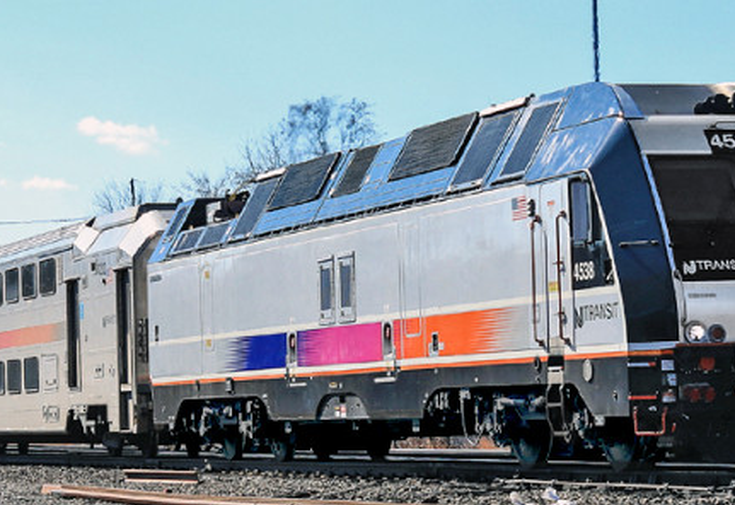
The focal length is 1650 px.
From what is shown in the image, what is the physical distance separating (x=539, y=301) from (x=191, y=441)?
32.8 ft

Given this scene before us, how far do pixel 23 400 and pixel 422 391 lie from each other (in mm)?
13278

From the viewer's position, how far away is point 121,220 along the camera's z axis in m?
27.1

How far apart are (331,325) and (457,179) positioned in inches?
123

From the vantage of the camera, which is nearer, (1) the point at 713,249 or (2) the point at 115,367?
(1) the point at 713,249

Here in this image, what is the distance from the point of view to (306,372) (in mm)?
20702

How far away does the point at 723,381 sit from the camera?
15008mm

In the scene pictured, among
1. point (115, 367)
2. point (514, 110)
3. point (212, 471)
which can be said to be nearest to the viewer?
point (514, 110)

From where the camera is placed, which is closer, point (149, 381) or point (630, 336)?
point (630, 336)

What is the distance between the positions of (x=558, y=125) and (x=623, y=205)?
59.3 inches

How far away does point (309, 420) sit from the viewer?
821 inches

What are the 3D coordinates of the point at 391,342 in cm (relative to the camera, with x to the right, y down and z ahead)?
(27, 103, 1890)

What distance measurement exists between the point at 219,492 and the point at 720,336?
20.9 ft

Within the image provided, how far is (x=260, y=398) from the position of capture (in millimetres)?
21890

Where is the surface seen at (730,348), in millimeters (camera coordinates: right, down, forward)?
(3294, 877, 15058)

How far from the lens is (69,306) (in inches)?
1101

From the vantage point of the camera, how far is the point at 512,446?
18249mm

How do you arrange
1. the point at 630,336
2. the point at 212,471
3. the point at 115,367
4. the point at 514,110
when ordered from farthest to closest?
the point at 115,367 > the point at 212,471 > the point at 514,110 > the point at 630,336

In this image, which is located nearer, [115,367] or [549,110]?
[549,110]

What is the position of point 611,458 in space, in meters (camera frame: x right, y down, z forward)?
(2.40, 2.02, 16.27)

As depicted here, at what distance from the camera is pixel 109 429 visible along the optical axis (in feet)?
86.7

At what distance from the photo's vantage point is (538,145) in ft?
54.6

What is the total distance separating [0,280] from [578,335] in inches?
697
